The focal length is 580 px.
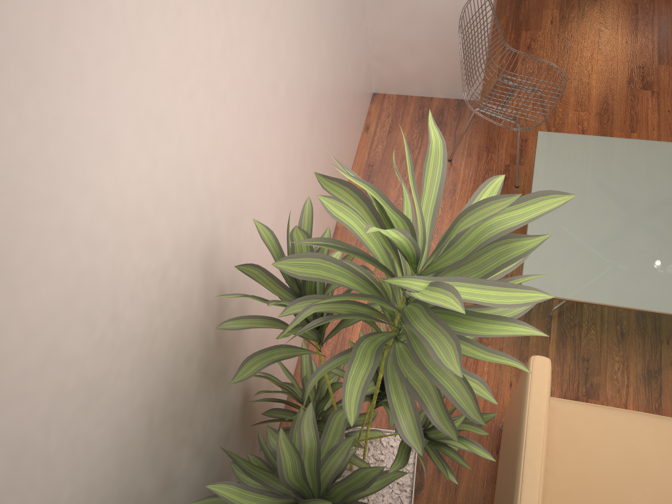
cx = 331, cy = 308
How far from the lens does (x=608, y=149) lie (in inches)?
110

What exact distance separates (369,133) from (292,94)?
148 cm

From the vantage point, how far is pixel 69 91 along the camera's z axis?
3.70 ft

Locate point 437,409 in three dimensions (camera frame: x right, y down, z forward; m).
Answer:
(0.24, 0.23, 1.32)

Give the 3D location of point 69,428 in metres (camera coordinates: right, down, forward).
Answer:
(-0.58, 0.27, 1.29)

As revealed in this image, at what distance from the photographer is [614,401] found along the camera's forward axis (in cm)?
278

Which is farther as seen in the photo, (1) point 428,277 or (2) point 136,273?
(2) point 136,273

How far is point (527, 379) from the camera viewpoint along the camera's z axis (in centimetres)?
209

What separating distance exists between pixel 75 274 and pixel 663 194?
2.52 m

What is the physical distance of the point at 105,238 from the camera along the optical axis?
51.5 inches

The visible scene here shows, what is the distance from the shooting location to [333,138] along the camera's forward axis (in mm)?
3113

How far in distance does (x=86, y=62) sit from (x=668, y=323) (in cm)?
288

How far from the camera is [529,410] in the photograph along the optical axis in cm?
202

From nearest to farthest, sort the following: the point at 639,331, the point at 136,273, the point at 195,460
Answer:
the point at 136,273 < the point at 195,460 < the point at 639,331

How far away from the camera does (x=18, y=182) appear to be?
3.40ft

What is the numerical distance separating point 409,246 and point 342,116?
90.6 inches

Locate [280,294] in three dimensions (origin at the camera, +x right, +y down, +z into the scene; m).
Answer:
(-0.15, -0.04, 1.75)

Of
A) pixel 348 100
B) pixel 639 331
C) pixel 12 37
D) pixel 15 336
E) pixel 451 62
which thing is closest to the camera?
pixel 12 37

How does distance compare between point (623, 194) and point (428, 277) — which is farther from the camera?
point (623, 194)

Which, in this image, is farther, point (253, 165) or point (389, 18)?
point (389, 18)

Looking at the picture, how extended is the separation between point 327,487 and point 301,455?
0.50ft

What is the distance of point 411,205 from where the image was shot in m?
1.36

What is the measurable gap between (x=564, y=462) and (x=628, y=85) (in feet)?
8.70
